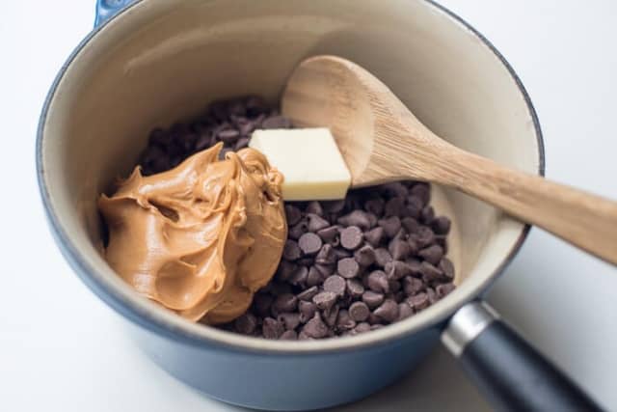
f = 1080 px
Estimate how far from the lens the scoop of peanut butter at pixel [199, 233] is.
about 354 mm

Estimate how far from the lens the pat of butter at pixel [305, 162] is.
about 390 mm

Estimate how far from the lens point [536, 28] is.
about 470 mm

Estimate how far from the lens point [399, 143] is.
about 371 mm

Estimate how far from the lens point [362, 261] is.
about 370 mm

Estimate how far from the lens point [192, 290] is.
about 345 mm

